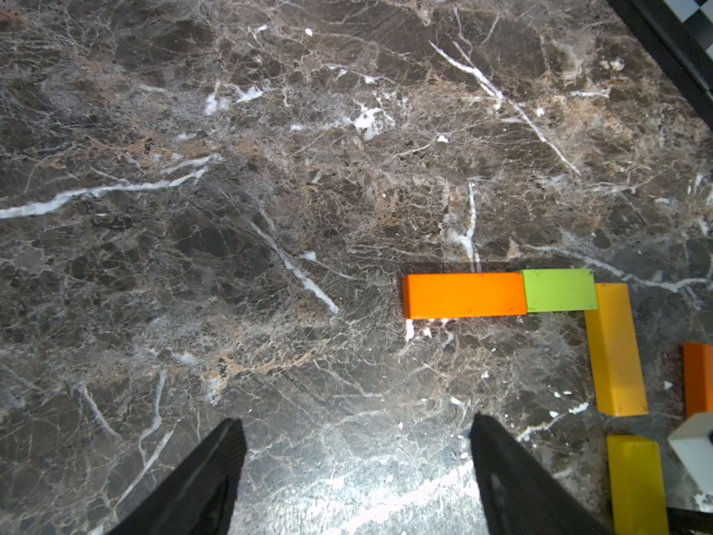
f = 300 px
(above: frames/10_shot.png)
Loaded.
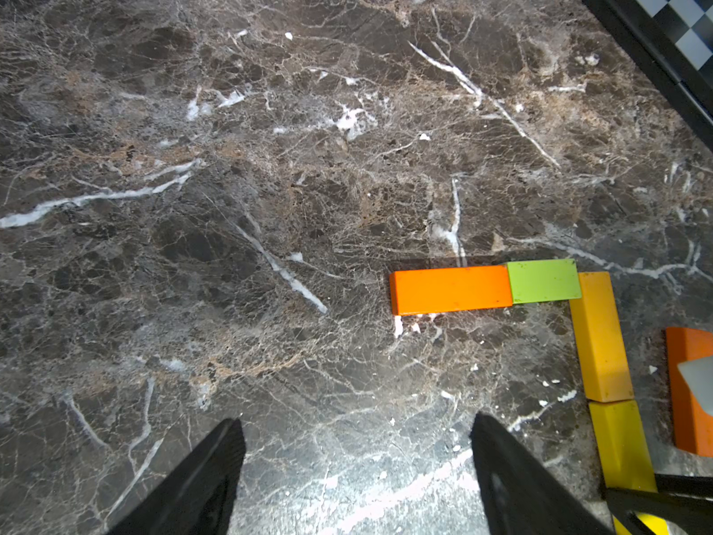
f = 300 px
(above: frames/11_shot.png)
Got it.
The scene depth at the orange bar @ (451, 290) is 21.6 centimetres.
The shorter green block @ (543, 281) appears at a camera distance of 23.1 centimetres.
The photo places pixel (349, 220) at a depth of 22.5 centimetres.
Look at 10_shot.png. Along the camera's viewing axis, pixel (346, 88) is 23.7 centimetres out.
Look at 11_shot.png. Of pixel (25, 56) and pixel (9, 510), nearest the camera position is pixel (9, 510).
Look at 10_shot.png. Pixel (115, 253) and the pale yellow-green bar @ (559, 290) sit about 31.0 centimetres from each other.
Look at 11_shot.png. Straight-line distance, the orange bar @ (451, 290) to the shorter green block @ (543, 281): 7.6 centimetres.
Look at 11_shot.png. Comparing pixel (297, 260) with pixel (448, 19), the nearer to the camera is pixel (297, 260).
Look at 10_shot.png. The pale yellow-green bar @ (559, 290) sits 22.6 centimetres from the camera.
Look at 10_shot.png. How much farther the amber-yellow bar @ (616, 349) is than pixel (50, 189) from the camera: 3.7 centimetres.
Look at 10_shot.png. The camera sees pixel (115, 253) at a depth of 19.1 centimetres.
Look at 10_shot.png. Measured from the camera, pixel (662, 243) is 26.8 centimetres away.
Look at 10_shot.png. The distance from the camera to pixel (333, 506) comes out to 19.2 centimetres.
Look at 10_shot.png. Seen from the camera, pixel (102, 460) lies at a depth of 17.5 centimetres.
